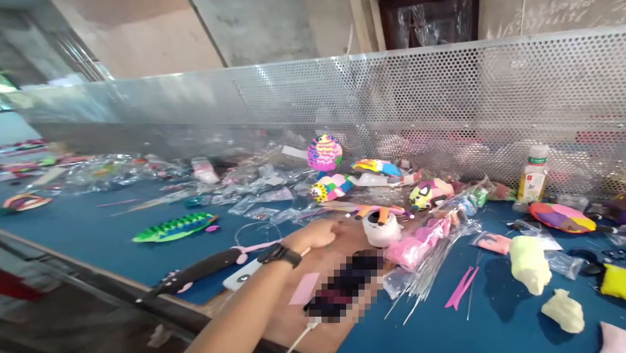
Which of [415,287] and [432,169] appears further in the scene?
[432,169]

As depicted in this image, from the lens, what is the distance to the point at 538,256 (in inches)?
11.73

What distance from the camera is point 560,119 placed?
489 millimetres

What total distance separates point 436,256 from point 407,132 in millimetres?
463

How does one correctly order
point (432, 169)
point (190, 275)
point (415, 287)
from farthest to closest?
point (432, 169) > point (190, 275) > point (415, 287)

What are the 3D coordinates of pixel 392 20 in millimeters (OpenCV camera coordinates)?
(683, -1892, 2273)

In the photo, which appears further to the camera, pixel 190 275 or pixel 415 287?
pixel 190 275

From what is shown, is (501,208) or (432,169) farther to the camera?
(432,169)

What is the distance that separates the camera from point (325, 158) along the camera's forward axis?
900 millimetres

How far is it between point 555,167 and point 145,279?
3.420 ft

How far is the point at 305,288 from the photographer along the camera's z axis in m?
0.493

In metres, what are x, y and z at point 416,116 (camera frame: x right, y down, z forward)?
(0.270, -0.226, 0.663)

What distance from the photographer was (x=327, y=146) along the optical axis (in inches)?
35.17

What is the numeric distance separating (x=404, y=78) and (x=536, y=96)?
35.4cm

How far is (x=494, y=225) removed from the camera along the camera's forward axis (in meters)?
0.468

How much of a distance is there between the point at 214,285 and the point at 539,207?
2.351 feet

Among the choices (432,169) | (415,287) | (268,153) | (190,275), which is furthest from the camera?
(268,153)

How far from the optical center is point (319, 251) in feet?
1.960

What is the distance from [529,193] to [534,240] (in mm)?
249

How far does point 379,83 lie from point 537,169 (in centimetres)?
51.3

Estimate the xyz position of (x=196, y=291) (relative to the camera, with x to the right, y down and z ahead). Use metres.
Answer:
(-0.202, 0.290, 0.602)

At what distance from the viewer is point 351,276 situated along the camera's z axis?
48.1cm

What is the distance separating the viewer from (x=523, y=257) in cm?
29.8
